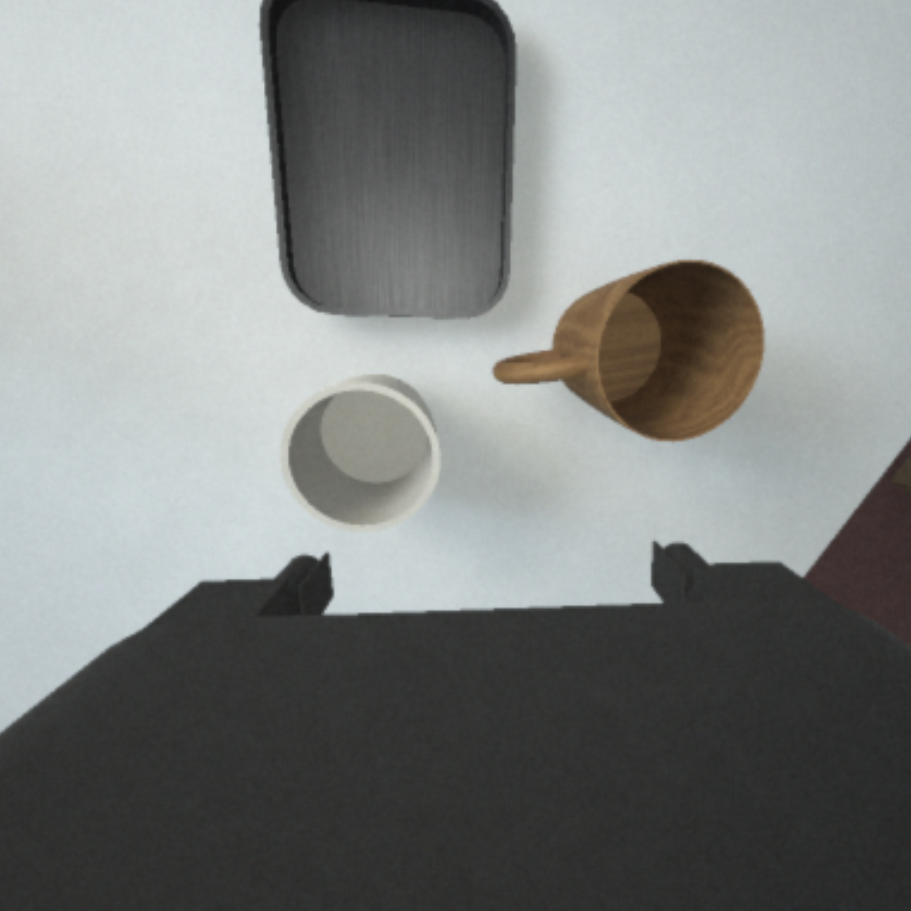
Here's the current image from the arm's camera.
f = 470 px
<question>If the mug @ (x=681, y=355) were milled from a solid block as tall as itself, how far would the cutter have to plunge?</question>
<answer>8.3 cm.</answer>
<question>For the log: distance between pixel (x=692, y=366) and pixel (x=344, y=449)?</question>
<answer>19.7 cm.</answer>
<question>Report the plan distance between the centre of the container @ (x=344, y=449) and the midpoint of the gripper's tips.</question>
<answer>5.1 cm.</answer>
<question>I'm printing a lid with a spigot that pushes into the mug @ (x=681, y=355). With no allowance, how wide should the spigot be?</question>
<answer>7.3 cm.</answer>
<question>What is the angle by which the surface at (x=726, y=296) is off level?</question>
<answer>89°.</answer>
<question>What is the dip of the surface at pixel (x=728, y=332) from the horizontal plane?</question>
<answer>88°.</answer>
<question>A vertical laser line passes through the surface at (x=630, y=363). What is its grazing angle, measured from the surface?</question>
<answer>90°.</answer>
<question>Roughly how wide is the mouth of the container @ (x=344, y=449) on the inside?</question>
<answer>6.4 cm.</answer>
